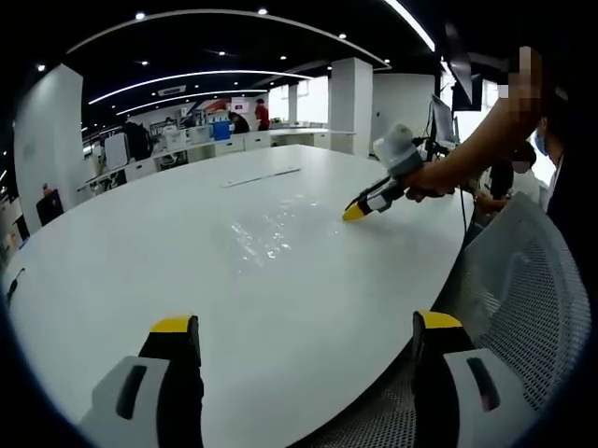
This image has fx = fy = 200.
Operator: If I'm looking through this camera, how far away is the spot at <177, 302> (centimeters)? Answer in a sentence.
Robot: Relative to the camera, the spot at <177, 302> sits at a depth of 21.0 centimeters.
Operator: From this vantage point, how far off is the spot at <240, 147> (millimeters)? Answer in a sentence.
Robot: The spot at <240, 147> is at a depth of 2323 millimeters.
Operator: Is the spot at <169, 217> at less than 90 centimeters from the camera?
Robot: Yep
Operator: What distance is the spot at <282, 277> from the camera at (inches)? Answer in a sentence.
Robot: The spot at <282, 277> sits 10.4 inches from the camera.
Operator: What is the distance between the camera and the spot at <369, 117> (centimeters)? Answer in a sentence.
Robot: From the lens, the spot at <369, 117> is about 396.7 centimeters away.
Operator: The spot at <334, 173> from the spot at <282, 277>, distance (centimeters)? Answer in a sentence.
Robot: The vector from the spot at <334, 173> to the spot at <282, 277> has a length of 54.5 centimeters.
